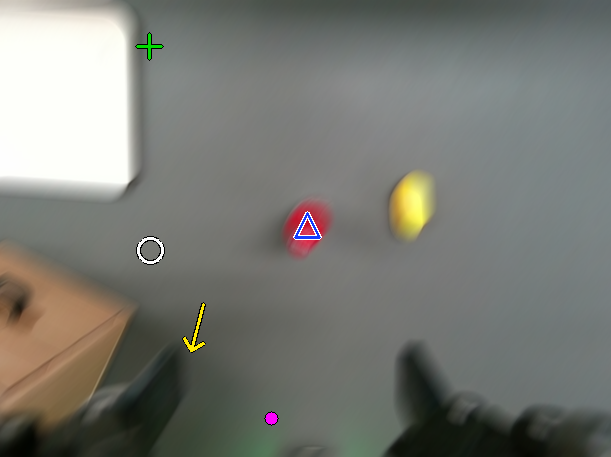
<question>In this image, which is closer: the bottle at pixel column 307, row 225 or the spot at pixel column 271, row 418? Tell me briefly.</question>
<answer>Closer: the bottle at pixel column 307, row 225</answer>
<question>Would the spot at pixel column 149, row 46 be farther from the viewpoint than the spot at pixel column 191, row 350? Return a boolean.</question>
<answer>False</answer>
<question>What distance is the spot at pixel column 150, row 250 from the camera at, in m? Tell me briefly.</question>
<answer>Estimated at 0.597 metres.</answer>
